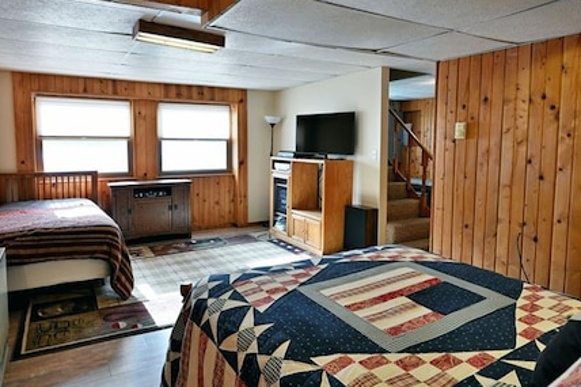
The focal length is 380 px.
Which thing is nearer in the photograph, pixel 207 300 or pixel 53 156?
pixel 207 300

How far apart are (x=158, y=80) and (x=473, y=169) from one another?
4.28 metres

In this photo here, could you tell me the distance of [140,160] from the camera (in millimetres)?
5659

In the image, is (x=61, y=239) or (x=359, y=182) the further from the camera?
(x=359, y=182)

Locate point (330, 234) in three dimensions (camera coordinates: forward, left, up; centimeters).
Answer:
(477, -49, -49)

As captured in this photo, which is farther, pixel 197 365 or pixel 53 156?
pixel 53 156

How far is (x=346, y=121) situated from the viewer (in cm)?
490

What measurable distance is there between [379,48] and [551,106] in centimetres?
132

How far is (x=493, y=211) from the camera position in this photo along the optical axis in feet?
10.5

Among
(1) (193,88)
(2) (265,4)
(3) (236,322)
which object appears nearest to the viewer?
(3) (236,322)

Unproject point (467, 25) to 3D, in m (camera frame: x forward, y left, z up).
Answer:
(2.39, -1.12, 1.07)

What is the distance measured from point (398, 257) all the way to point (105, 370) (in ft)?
6.37

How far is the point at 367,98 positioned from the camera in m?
4.68

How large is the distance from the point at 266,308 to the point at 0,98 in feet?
16.6

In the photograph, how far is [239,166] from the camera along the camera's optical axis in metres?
6.44

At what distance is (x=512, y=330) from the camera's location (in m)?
1.39

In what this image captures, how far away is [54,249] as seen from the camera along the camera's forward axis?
128 inches

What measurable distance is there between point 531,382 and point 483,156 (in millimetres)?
2525

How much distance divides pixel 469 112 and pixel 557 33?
2.97ft

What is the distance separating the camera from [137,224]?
527 centimetres

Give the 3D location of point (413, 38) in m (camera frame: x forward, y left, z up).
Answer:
(2.75, -0.89, 1.13)

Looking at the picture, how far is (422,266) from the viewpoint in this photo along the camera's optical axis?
2.05 metres

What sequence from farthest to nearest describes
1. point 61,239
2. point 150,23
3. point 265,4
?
1. point 61,239
2. point 150,23
3. point 265,4
